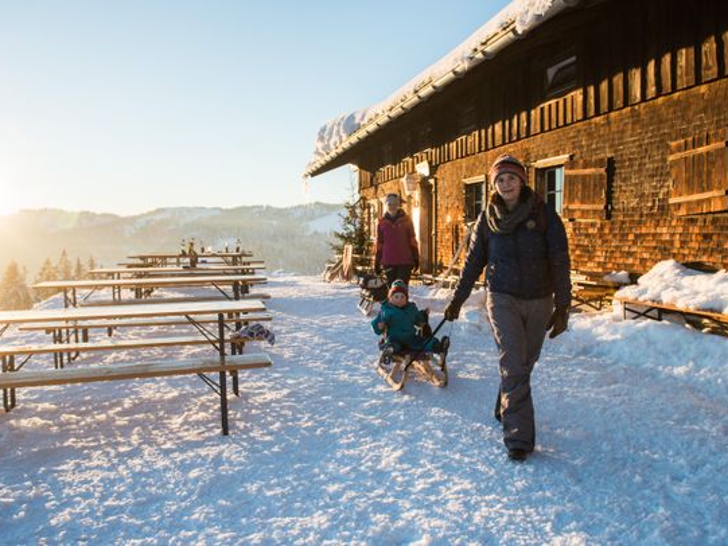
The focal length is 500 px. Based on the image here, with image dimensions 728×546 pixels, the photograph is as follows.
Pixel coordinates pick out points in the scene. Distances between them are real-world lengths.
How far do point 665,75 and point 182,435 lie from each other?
7633 millimetres

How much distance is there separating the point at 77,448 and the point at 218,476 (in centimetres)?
136

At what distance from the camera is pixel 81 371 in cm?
432

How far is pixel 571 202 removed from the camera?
8768 millimetres

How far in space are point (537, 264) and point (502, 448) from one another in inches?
54.3

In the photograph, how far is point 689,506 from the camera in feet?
9.36

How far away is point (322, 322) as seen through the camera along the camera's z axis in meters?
9.32

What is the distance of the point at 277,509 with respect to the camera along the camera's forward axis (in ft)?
9.74

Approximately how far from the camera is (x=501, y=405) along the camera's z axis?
4.01 metres

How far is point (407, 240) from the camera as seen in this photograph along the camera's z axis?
817cm

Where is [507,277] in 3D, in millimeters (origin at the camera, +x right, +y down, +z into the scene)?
(1056, 34, 3661)

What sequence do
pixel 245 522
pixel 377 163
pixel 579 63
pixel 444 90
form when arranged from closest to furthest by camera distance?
pixel 245 522 → pixel 579 63 → pixel 444 90 → pixel 377 163

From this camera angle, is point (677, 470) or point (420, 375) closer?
point (677, 470)

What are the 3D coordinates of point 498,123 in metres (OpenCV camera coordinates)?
(2.96, -3.29, 10.97)

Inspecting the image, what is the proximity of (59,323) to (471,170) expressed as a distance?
9172 mm

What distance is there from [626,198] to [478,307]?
2.87 meters

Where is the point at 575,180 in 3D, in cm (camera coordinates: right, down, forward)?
(369, -161, 870)

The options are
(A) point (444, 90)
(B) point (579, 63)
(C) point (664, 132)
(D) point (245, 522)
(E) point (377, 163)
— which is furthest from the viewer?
(E) point (377, 163)

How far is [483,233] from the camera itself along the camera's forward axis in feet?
12.9

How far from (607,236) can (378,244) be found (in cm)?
377

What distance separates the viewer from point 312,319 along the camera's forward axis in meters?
9.68

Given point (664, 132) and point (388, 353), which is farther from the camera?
point (664, 132)

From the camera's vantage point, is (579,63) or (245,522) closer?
(245,522)
